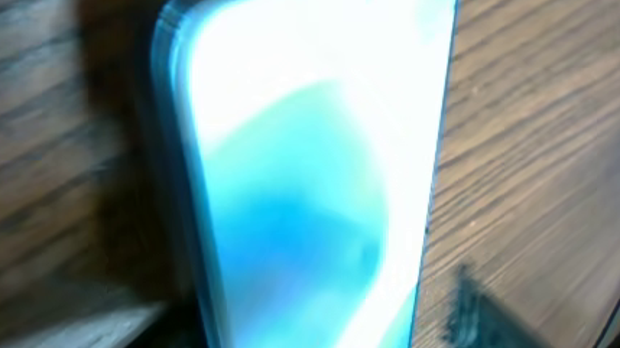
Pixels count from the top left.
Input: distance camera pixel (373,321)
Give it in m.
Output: 0.127
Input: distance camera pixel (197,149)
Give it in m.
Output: 0.065
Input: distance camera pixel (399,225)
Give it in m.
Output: 0.115
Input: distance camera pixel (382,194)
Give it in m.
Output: 0.102
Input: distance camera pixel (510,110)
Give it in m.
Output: 0.147
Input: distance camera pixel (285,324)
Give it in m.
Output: 0.098
